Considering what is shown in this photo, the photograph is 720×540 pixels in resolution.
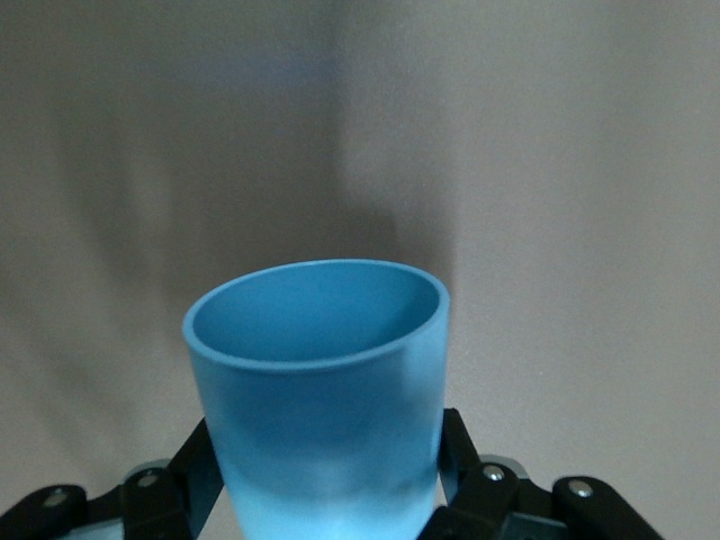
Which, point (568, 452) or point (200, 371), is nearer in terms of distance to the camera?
point (200, 371)

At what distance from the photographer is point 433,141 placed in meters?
0.174

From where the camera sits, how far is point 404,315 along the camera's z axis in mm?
153

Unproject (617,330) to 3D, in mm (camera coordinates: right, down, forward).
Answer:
(111, 26, 189)

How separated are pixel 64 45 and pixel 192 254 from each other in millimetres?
90

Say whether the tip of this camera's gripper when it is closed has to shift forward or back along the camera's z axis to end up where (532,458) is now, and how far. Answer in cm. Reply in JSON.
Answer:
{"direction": "forward", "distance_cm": 3.5}

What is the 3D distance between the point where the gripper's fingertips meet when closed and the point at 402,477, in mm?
52

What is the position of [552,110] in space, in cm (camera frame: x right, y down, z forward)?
(7.7, -6.6, 17.6)

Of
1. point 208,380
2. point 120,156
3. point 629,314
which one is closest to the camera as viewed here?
point 208,380

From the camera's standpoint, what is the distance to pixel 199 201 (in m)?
0.170

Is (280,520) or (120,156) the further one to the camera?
(120,156)

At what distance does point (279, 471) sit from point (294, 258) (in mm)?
89

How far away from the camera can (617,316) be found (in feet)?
0.619

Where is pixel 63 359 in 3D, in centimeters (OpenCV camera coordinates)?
(-12.2, 3.6, 17.6)

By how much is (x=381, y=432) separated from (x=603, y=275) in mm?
131

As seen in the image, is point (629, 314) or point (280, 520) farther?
point (629, 314)

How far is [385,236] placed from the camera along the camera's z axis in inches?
7.01

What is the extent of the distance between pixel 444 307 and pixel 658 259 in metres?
0.122

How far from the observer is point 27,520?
0.314 ft

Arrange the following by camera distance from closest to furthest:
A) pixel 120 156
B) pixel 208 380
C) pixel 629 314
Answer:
1. pixel 208 380
2. pixel 120 156
3. pixel 629 314

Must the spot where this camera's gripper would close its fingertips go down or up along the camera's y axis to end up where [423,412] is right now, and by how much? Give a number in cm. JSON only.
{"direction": "up", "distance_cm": 2.2}

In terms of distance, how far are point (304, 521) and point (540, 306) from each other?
0.129 metres

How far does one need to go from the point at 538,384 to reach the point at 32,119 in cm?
23.2

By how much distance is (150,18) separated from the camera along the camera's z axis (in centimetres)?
16.1

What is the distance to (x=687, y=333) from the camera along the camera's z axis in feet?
0.644

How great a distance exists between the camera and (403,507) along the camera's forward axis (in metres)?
0.120

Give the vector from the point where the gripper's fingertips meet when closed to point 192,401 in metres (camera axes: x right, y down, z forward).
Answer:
(-0.061, -0.005, 0.021)
